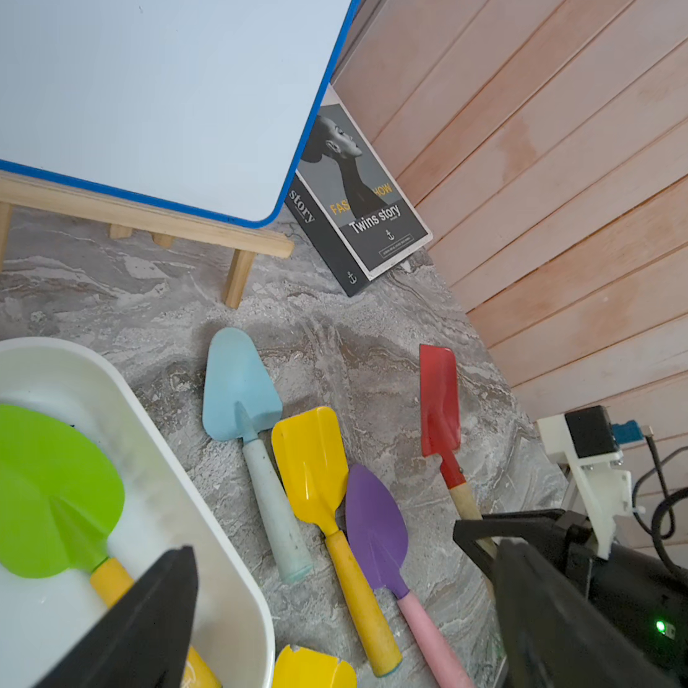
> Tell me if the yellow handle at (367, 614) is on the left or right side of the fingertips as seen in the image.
right
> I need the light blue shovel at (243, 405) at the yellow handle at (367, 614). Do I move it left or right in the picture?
right
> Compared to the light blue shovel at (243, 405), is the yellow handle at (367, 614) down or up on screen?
down
